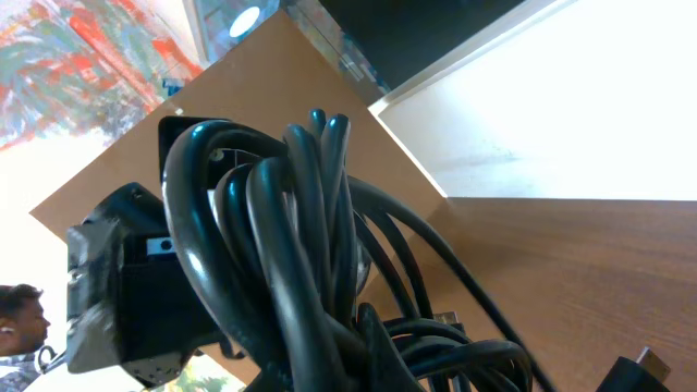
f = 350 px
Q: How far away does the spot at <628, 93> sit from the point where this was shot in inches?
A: 19.2 inches
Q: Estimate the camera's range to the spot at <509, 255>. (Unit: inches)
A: 29.2 inches
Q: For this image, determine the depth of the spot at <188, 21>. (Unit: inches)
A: 79.2 inches
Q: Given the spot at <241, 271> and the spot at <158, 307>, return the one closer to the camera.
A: The spot at <241, 271>
